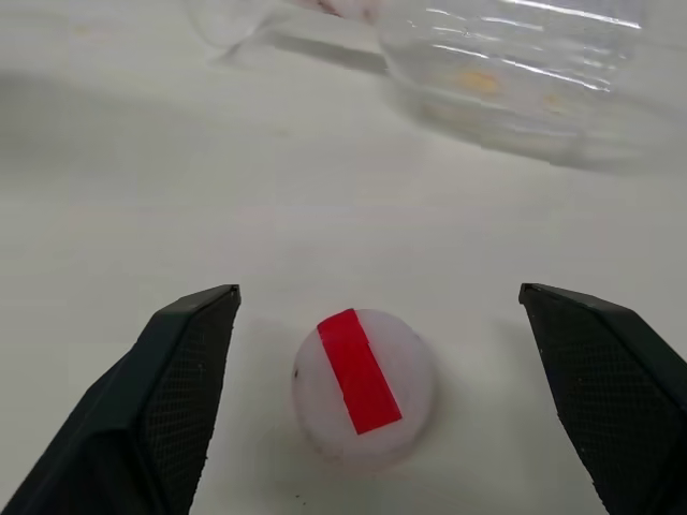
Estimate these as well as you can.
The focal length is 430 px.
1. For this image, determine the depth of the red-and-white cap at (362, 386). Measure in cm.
9.6 centimetres
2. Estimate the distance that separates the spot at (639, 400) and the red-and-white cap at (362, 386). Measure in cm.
5.2 centimetres
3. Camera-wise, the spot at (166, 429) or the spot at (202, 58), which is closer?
the spot at (166, 429)
